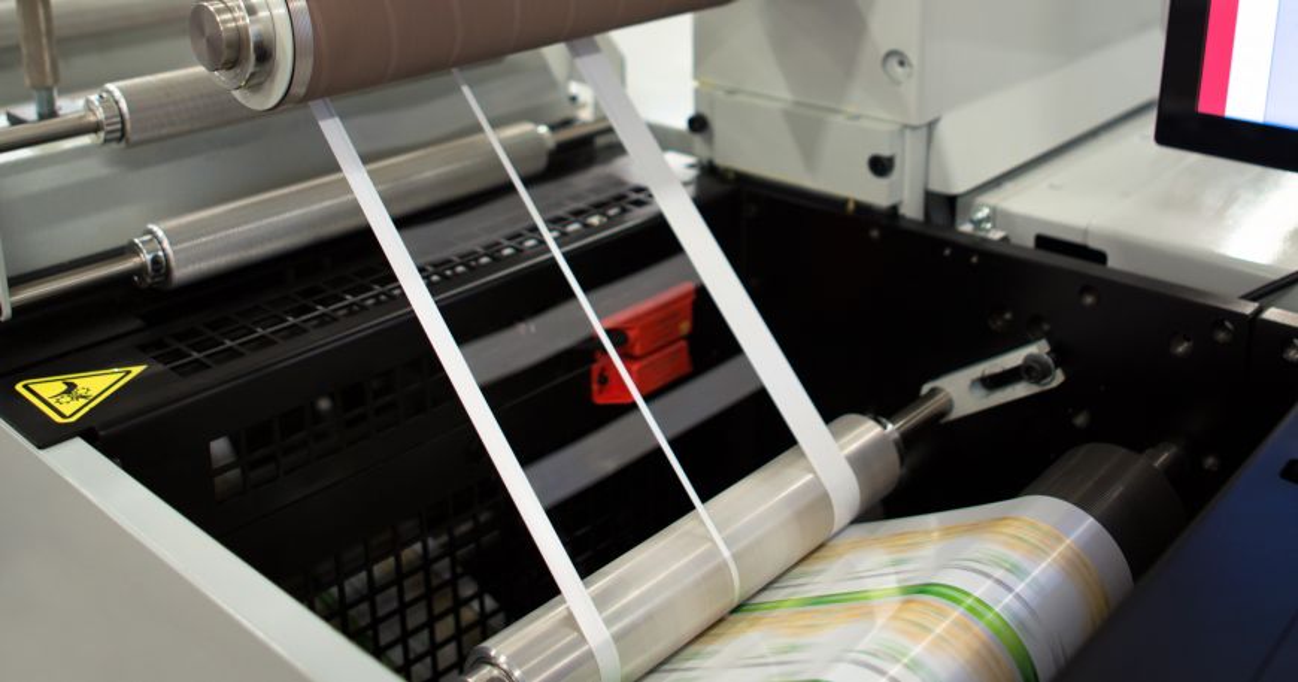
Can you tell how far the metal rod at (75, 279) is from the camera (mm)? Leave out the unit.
1579

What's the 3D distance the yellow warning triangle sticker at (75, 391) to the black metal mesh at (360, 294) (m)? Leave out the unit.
0.258

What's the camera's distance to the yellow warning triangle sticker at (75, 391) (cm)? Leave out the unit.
152.9

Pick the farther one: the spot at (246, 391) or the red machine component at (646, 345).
red machine component at (646, 345)

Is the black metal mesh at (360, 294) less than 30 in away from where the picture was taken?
no

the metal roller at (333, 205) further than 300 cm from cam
no

